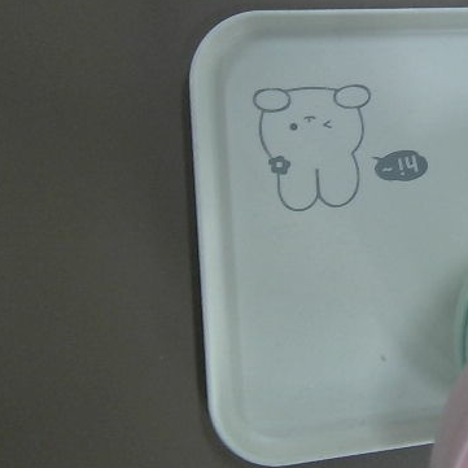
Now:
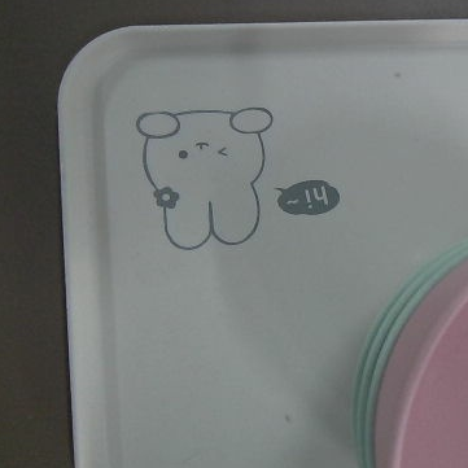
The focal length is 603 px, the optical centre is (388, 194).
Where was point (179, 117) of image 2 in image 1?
[290, 93]
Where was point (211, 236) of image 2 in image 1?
[318, 199]
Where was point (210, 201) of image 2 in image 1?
[317, 168]
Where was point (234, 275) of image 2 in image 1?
[338, 233]
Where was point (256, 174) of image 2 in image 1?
[356, 144]
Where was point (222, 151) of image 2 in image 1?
[327, 123]
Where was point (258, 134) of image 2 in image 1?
[358, 108]
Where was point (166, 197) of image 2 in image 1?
[279, 165]
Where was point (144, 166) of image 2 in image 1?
[260, 137]
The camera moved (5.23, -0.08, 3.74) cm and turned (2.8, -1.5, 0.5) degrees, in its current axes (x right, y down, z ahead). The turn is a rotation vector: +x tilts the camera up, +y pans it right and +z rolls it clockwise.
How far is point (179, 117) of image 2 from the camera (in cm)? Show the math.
Same point in image 1: (290, 93)
Lens distortion: small
With the camera's turn undone = (290, 93) rotated by (-2.8, 1.5, -0.5) degrees = (306, 124)
Disparity in x = 306 - 179 = 127 px
Pixels from centre = 306 - 388 = -82 px
Depth = (focal length · move right - pixels from centre · move ahead) / disparity = (603 · 5.23 - (-82) · 3.74) / 127 = (3153.69 - (-306.68)) / 127 = 3460.37 / 127 = 27.2 cm
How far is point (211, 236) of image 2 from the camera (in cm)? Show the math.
Same point in image 1: (318, 199)
Lens distortion: small
With the camera's turn undone = (318, 199) rotated by (-2.8, 1.5, -0.5) degrees = (334, 229)
Disparity in x = 334 - 211 = 123 px
Pixels from centre = 334 - 388 = -54 px
Depth = (focal length · move right - pixels from centre · move ahead) / disparity = (603 · 5.23 - (-54) · 3.74) / 123 = (3153.69 - (-201.96)) / 123 = 3355.65 / 123 = 27.3 cm
